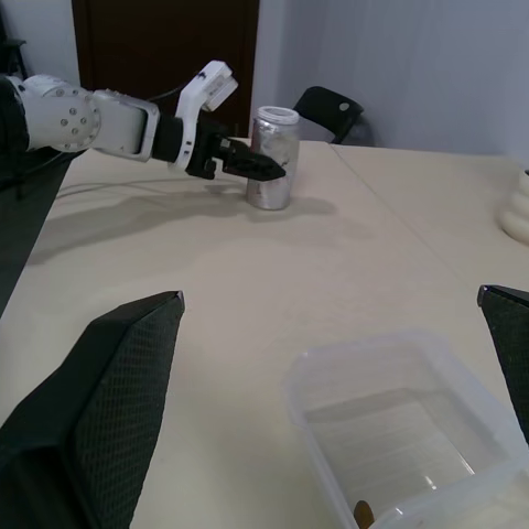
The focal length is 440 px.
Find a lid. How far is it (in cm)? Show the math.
Position in the image: (277, 115)
Edges: (258, 112), (299, 118)
Apparent size = √((299 − 258)² + (118 − 112)²) = 41 px
Physical size ≈ 4.6 cm
Distance = focal length × physical size ÷ apparent size = 440 × 4.6 ÷ 41 = 49.4 cm
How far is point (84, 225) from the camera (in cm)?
41.8
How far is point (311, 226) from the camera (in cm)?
49.5
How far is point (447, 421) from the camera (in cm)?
28.1
